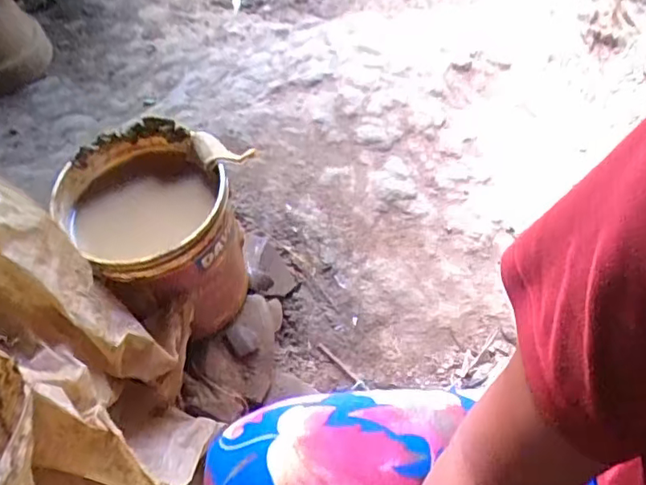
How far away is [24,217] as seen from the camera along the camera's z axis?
1.466 ft

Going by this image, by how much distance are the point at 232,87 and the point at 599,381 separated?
744 mm

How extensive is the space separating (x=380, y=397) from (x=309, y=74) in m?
0.636

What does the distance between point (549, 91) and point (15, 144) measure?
909mm

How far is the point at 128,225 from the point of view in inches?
26.40

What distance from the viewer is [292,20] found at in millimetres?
1014

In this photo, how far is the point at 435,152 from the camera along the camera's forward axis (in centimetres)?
90.0

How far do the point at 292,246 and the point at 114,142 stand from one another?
30.0 cm

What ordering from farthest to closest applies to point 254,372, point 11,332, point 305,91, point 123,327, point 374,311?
point 305,91 > point 374,311 > point 254,372 > point 123,327 > point 11,332

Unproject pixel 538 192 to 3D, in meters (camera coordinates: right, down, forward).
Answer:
(0.356, -0.083, 0.937)

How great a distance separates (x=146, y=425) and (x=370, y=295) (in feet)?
1.185

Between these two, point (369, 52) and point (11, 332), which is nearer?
point (11, 332)

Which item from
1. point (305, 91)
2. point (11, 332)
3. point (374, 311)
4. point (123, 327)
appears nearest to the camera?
point (11, 332)

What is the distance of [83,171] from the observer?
1.904 ft

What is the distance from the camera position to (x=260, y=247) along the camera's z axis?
0.754 meters

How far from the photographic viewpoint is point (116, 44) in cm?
95.8

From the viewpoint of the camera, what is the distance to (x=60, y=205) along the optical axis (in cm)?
55.9

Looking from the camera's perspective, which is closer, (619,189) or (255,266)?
(619,189)

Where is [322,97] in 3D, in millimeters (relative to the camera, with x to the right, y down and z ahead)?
(-1, -229, 896)

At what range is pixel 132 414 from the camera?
57.3 centimetres

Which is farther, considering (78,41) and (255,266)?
(78,41)

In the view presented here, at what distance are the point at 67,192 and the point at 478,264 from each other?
0.570 meters

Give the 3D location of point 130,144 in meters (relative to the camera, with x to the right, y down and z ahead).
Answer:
(-0.198, -0.101, 0.585)
